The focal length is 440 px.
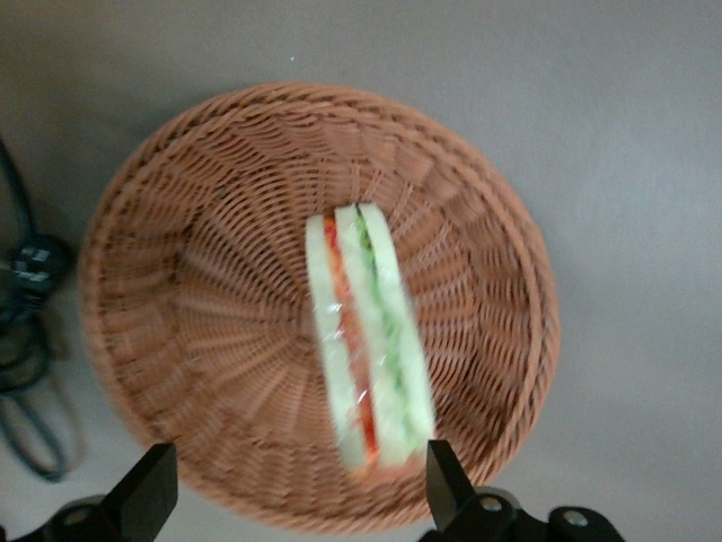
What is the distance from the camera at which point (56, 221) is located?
1.047 feet

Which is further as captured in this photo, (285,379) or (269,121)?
(285,379)

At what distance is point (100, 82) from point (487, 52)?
0.821 ft

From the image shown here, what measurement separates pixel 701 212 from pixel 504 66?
15.4cm

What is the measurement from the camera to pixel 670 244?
11.02 inches

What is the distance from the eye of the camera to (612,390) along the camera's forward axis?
312 millimetres

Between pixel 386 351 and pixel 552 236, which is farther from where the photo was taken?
pixel 552 236

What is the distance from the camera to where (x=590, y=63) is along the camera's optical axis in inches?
10.08

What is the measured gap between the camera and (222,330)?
0.32 m

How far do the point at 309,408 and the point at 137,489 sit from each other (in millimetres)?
215

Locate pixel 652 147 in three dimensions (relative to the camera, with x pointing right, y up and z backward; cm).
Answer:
(17.6, 7.9, -26.5)

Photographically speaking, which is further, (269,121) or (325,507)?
(325,507)

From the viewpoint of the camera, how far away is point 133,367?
0.30 metres

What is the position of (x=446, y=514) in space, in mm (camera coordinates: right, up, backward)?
(23, -65, -120)

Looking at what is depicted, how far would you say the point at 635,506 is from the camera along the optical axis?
33.6 cm

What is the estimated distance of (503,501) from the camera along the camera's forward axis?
4.14 inches

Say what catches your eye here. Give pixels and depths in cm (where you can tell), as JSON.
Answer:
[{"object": "dark cable", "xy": [28, 338]}, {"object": "basket", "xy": [203, 282], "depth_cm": 30.7}, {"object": "sandwich", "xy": [366, 338], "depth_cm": 21.5}]

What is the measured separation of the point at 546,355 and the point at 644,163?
13.4cm
